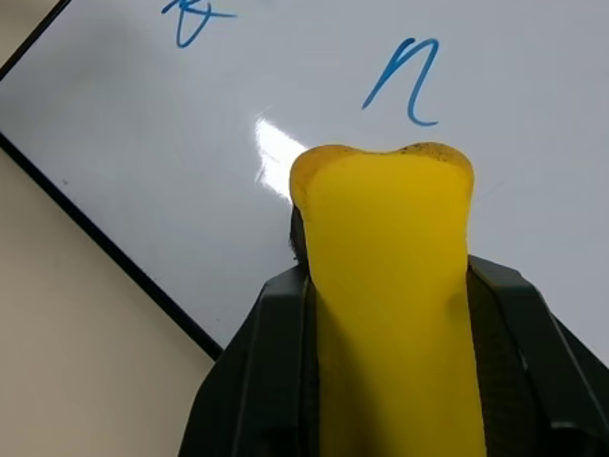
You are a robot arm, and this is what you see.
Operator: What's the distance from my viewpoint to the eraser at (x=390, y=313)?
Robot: Approximately 8.9 cm.
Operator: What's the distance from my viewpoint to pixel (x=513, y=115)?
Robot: Approximately 17.4 cm.
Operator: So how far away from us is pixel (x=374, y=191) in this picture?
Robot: Approximately 9.3 cm.
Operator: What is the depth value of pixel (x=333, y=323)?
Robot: Approximately 8.9 cm.
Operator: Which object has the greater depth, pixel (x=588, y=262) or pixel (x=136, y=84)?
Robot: Pixel (x=136, y=84).
